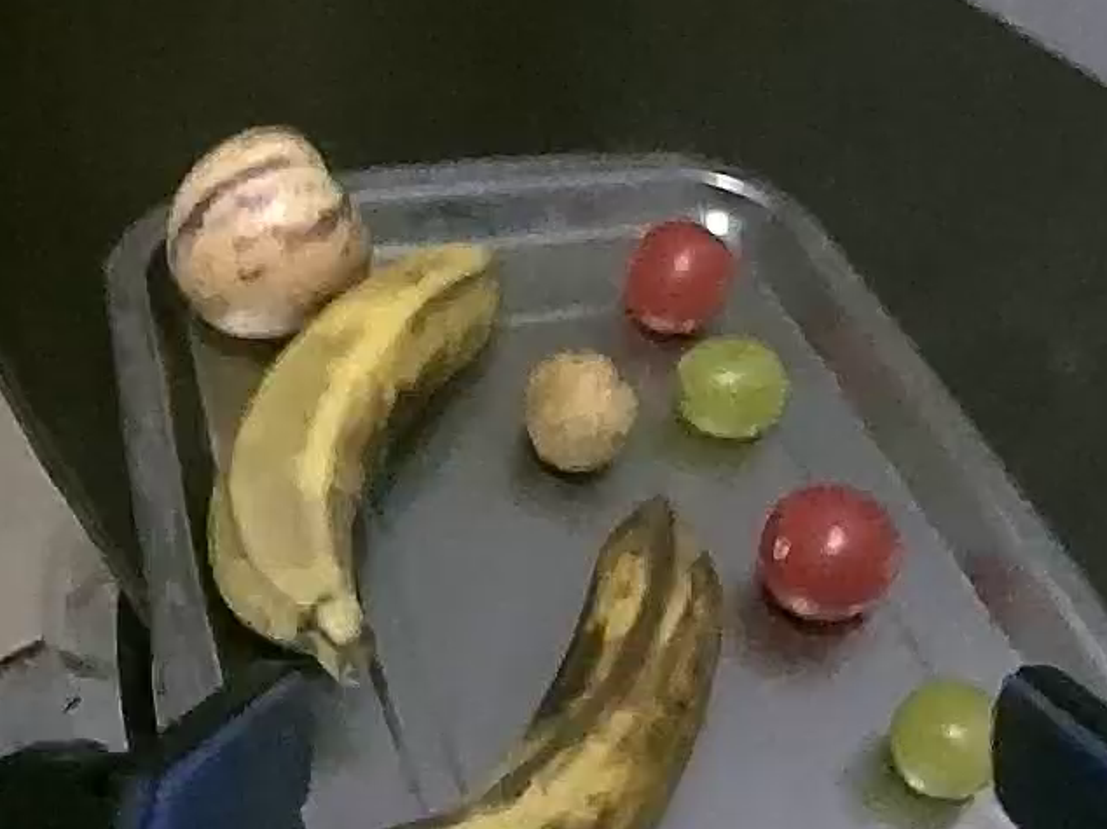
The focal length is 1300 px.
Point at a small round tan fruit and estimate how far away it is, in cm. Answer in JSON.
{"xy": [575, 400], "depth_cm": 30.1}
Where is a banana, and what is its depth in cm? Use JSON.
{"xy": [411, 322], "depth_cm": 29.4}
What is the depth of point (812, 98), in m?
0.493
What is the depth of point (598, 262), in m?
0.379
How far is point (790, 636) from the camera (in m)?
0.292
